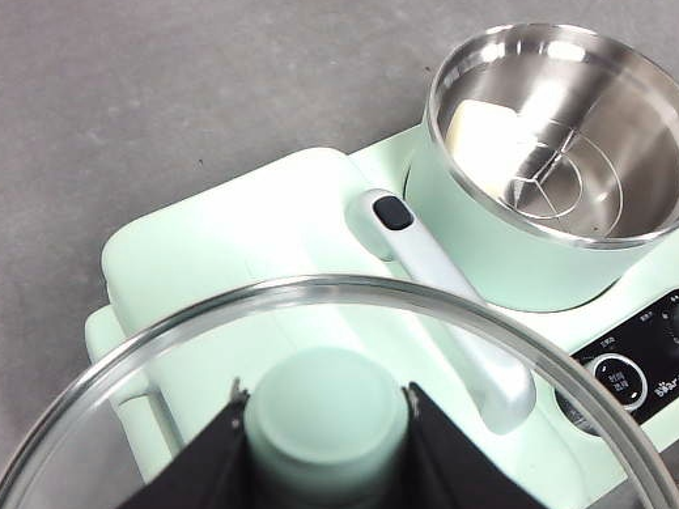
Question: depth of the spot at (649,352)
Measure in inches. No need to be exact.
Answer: 14 inches.

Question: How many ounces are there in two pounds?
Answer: There are 32 ounces in two pounds.

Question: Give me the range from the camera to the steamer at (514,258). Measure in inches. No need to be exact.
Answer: 13 inches.

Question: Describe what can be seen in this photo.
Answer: A mint-green cooking appliance sits on a grey surface, with a closed cover and a light-coloured handle. Beside the cover is an open pot with a shiny metal inside, holding a wire rack and a smooth pale item. A clear lid with a metal rim is in the foreground, and part of a black control panel shows at the right.

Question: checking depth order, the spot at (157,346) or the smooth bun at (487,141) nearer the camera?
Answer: The spot at (157,346).

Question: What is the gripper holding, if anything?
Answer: The gripper is holding the round pale green knob of a clear lid.

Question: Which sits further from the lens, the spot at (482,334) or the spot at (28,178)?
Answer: The spot at (28,178).

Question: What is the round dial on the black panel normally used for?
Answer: Choosing the appliance's settings

